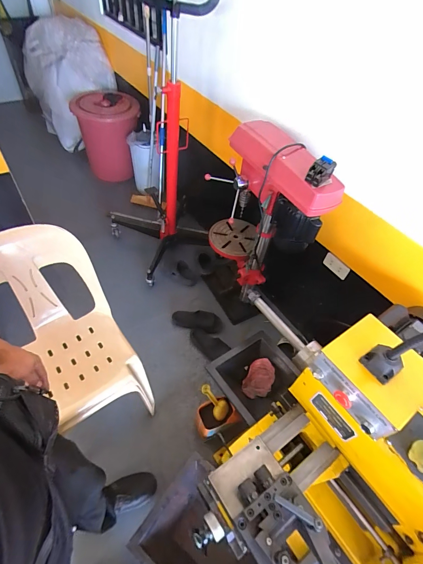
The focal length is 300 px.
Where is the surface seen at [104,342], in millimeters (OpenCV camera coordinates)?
(-377, 214, 1054)

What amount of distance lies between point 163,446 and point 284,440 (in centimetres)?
72.9

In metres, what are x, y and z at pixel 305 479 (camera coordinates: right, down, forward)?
(0.214, 0.449, 0.680)

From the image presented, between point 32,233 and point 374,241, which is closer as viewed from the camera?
point 32,233

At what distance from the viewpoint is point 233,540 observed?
24.10 inches

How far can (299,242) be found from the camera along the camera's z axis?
42.80 inches

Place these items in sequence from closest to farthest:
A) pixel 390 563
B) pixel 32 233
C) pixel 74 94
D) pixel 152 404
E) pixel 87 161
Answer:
pixel 390 563 → pixel 32 233 → pixel 152 404 → pixel 74 94 → pixel 87 161

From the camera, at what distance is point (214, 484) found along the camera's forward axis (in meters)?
0.64

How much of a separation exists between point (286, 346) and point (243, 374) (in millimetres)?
442

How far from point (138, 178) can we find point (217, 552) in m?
2.24

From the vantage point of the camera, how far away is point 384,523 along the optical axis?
698 millimetres

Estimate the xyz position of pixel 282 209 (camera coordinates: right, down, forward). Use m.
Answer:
(0.254, -0.259, 1.072)

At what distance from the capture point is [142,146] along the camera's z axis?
1.93m

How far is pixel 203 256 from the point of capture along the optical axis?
178.8 centimetres

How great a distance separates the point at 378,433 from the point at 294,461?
0.25 m

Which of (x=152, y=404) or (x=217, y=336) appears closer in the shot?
(x=152, y=404)

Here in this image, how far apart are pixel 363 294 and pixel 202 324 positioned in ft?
2.52

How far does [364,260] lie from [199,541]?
1028 mm

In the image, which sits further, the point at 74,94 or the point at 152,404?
the point at 74,94

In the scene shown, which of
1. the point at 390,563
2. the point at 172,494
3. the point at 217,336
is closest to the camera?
the point at 390,563

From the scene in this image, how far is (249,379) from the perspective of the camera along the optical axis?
1.15 m

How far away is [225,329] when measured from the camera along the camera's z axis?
1600 millimetres

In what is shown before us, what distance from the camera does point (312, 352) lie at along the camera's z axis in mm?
775
